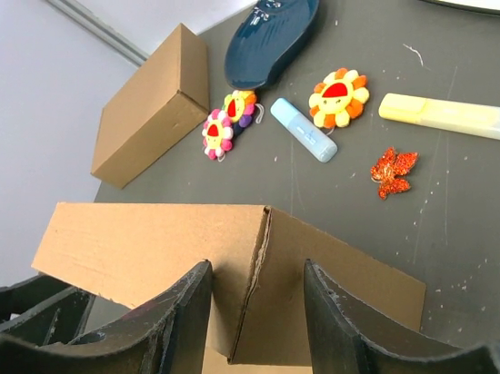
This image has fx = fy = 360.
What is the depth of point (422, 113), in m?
0.298
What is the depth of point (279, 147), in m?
0.425
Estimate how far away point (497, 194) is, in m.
0.252
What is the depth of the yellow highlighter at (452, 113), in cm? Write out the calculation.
Real size ≈ 2.2 cm
Opposite edges: (450, 130), (454, 102)
Apparent size = √((454 − 450)² + (130 − 102)²) = 28 px
Distance = focal length × real size ÷ apparent size = 360 × 2.2 ÷ 28 = 28.3 cm
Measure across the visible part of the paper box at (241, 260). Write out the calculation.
Real size ≈ 5.1 cm
Opposite edges: (210, 325), (267, 207)
Apparent size = √((267 − 210)² + (325 − 207)²) = 131 px
